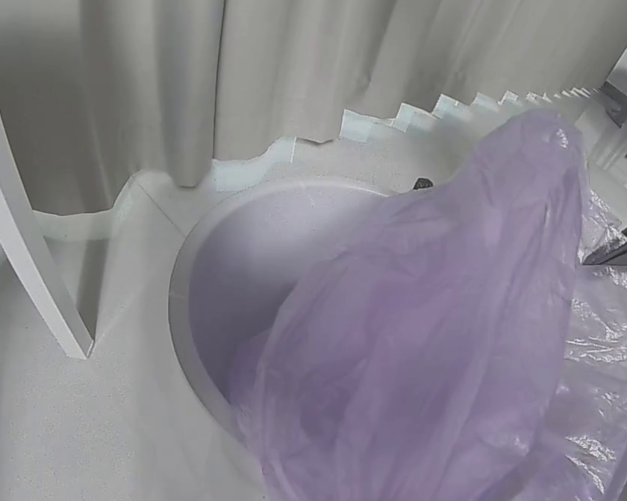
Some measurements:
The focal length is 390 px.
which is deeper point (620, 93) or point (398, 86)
Point (620, 93) sits farther back.
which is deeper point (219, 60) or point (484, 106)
Point (484, 106) sits farther back.
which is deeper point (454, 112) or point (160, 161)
Point (454, 112) sits farther back.
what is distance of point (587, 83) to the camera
The camera is 1.933 metres from point (587, 83).
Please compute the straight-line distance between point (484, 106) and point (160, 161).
About 1.090 metres.
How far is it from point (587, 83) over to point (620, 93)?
Close to 0.562 metres.
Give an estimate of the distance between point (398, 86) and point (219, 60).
Close to 0.431 metres.
